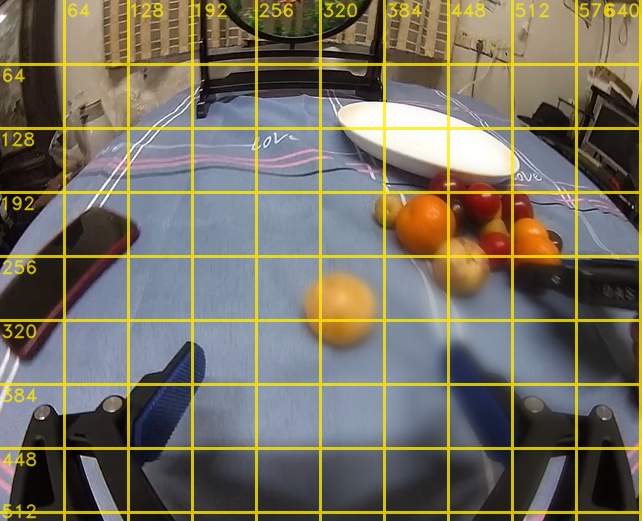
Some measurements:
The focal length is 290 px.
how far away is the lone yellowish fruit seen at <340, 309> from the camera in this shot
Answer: 144 mm or so.
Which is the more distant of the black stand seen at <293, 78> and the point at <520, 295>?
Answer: That's the black stand seen at <293, 78>.
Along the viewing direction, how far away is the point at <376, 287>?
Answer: Depth: 190 mm.
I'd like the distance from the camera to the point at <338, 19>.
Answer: Close to 412 mm.
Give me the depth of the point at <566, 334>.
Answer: Around 160 mm.
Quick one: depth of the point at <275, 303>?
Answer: Somewhere near 177 mm.
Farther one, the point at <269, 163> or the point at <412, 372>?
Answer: Farther: the point at <269, 163>
